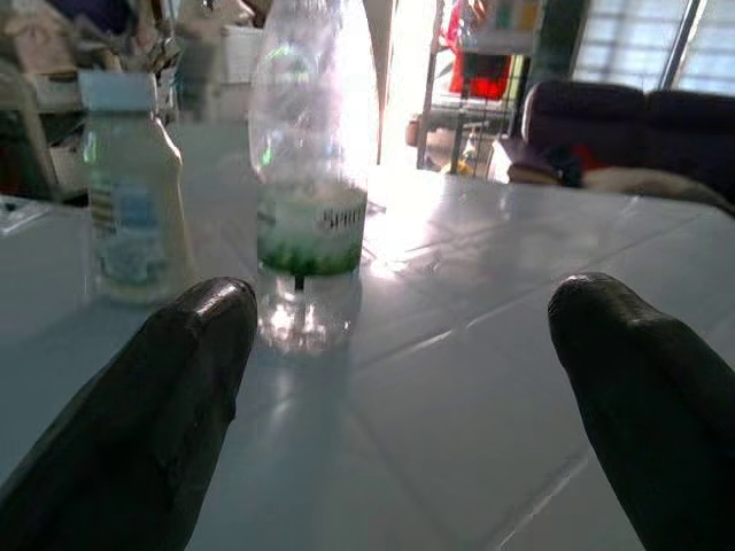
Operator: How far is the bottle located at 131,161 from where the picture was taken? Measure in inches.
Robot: 10.1 in.
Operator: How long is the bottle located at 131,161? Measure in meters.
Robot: 0.132 m.
